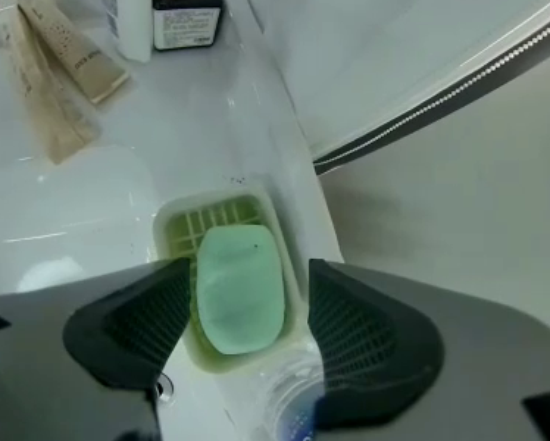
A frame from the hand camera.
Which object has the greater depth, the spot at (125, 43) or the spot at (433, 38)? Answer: The spot at (125, 43)
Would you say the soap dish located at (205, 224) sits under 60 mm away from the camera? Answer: No
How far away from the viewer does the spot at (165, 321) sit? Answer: 83 mm
